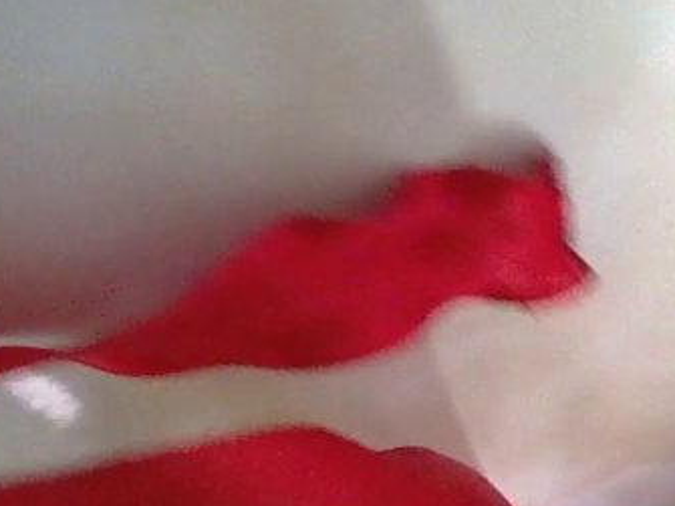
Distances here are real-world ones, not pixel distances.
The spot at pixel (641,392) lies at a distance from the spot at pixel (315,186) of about 6.2 cm.
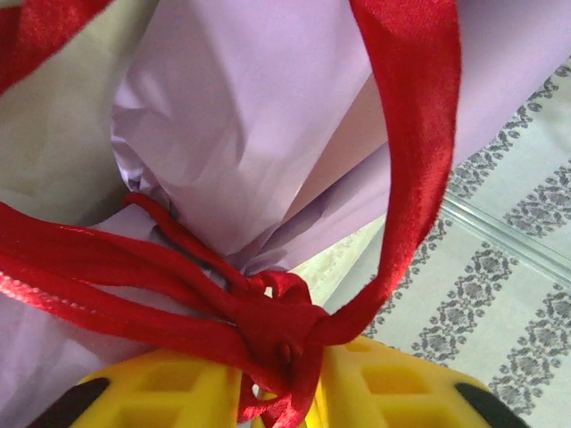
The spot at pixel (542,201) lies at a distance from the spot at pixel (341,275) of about 33.7 cm.
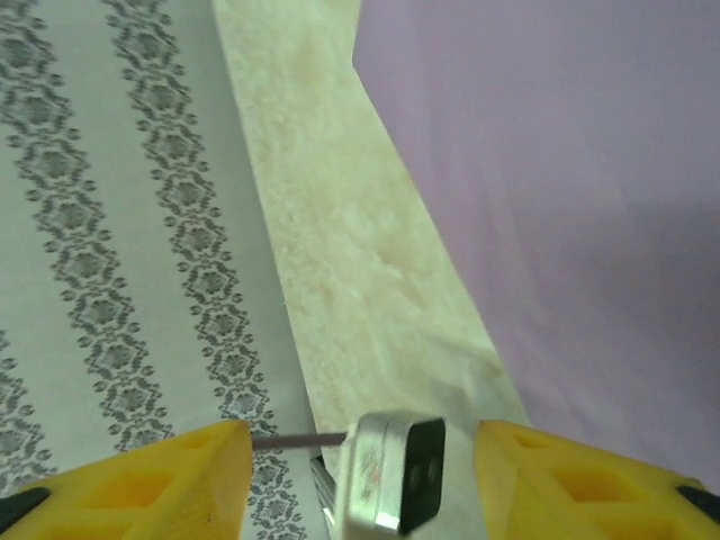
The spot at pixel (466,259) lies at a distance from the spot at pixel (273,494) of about 60.0 cm.
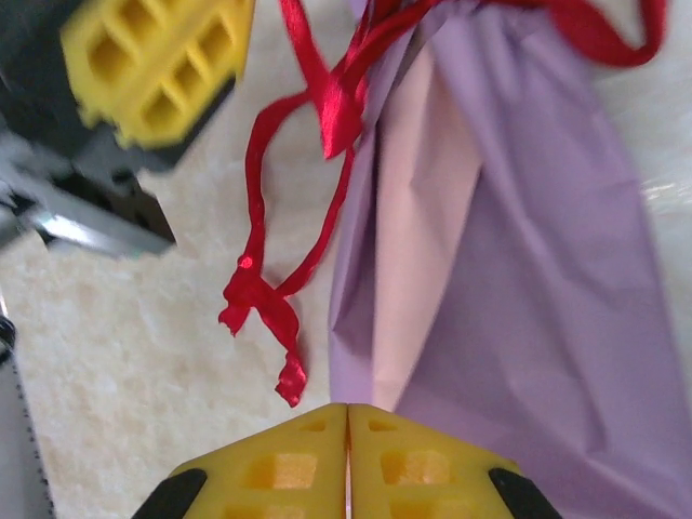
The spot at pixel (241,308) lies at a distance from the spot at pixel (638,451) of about 22.8 cm.
